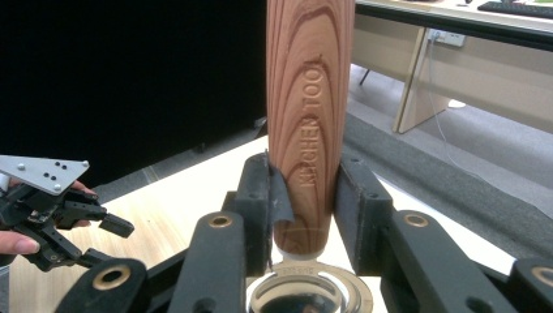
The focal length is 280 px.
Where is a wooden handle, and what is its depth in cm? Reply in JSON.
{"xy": [309, 24], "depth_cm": 7.4}
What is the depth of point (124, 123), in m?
1.182
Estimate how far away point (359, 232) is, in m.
0.077
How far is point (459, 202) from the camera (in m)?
1.408
